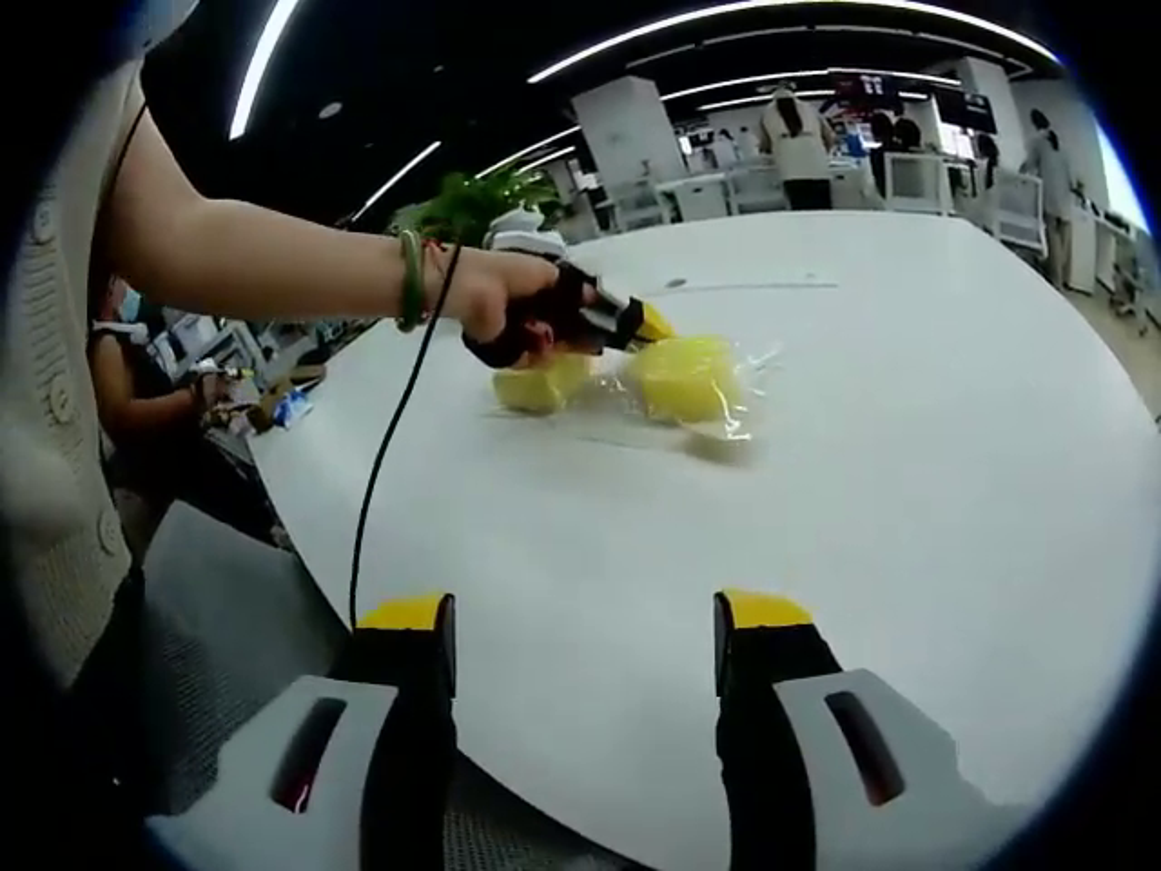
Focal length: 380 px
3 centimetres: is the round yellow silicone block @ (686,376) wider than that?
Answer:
Yes.
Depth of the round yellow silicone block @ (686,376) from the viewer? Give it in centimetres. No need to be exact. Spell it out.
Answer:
Twenty-eight centimetres.
